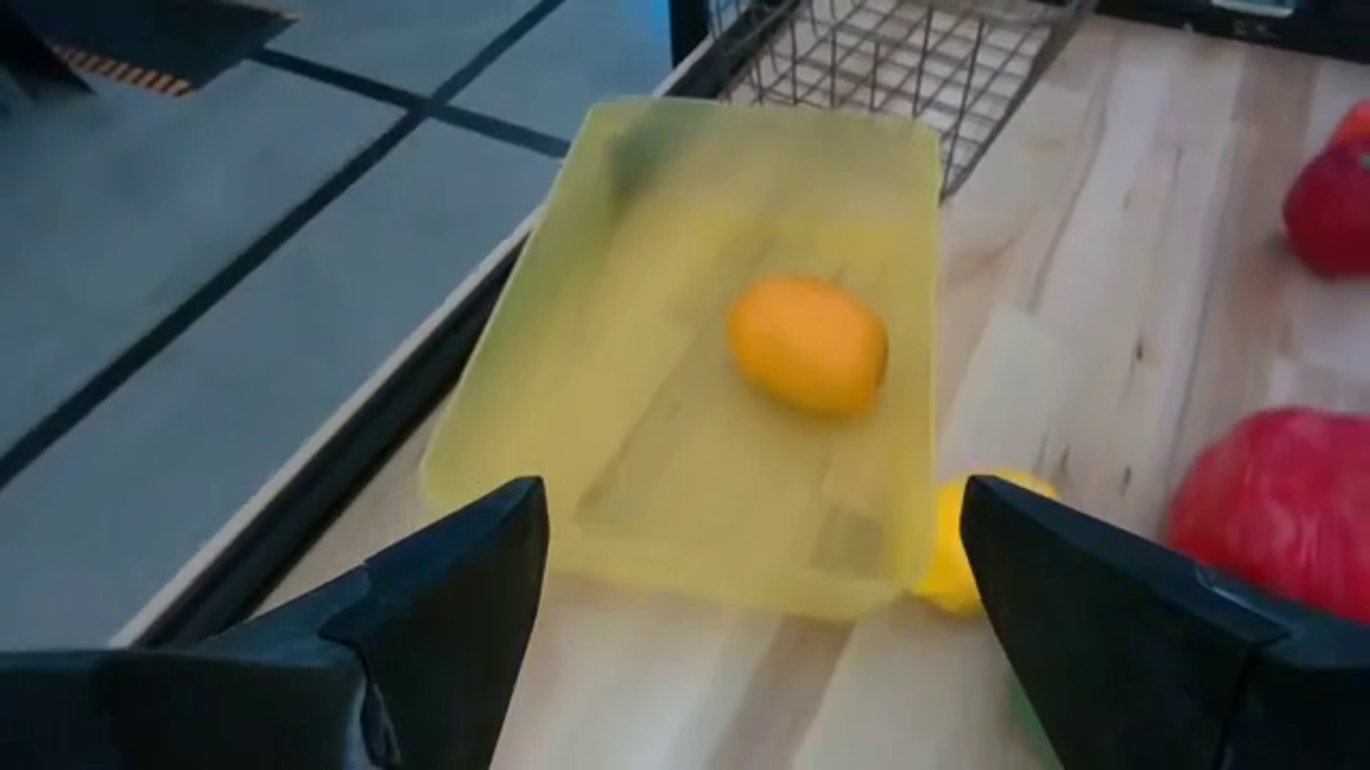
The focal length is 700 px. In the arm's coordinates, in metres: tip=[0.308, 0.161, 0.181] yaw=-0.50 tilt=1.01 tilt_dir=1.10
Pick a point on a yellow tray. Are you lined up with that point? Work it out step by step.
Yellow tray: pixel (739, 501)
Spot straight below the gripper: (744, 751)
Error right in the picture ≈ 0.003 m
Error up in the picture ≈ 0.103 m
Picture right, in the arm's axes = (cos(yaw), sin(yaw)) = (cos(-0.50), sin(-0.50)) = (0.878, -0.479)
Picture up, in the arm's axes = (-sin(yaw), cos(yaw)) = (0.479, 0.878)
Move = error right * picture right + error up * picture up = 0.003 * (0.878, -0.479) + 0.103 * (0.479, 0.878) = (0.052, 0.089) m
Goal = tip + move = (0.308, 0.161) + (0.052, 0.089) = (0.360, 0.250) m
Length of the move = sqrt(0.052^2 + 0.089^2) = 0.103 m
Lined up (within 0.02 m)? 0.103 >= 0.02, so no
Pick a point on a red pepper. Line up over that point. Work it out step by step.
Red pepper: pixel (1330, 193)
Spot straight below the gripper: (744, 751)
Error right in the picture ≈ 0.302 m
Error up in the picture ≈ 0.237 m
Picture right, in the arm's axes = (cos(yaw), sin(yaw)) = (cos(-0.50), sin(-0.50)) = (0.878, -0.479)
Picture up, in the arm's axes = (-sin(yaw), cos(yaw)) = (0.479, 0.878)
Move = error right * picture right + error up * picture up = 0.302 * (0.878, -0.479) + 0.237 * (0.479, 0.878) = (0.379, 0.063) m
Goal = tip + move = (0.308, 0.161) + (0.379, 0.063) = (0.687, 0.224) m
Length of the move = sqrt(0.379^2 + 0.063^2) = 0.384 m
Lined up already (within 0.02 m)? 0.384 >= 0.02, so no
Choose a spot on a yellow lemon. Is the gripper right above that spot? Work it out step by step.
Yellow lemon: pixel (945, 587)
Spot straight below the gripper: (744, 751)
Error right in the picture ≈ 0.077 m
Error up in the picture ≈ 0.049 m
Picture right, in the arm's axes = (cos(yaw), sin(yaw)) = (cos(-0.50), sin(-0.50)) = (0.878, -0.479)
Picture up, in the arm's axes = (-sin(yaw), cos(yaw)) = (0.479, 0.878)
Move = error right * picture right + error up * picture up = 0.077 * (0.878, -0.479) + 0.049 * (0.479, 0.878) = (0.091, 0.006) m
Goal = tip + move = (0.308, 0.161) + (0.091, 0.006) = (0.399, 0.167) m
Length of the move = sqrt(0.091^2 + 0.006^2) = 0.091 m
Lined up (within 0.02 m)? 0.091 >= 0.02, so no
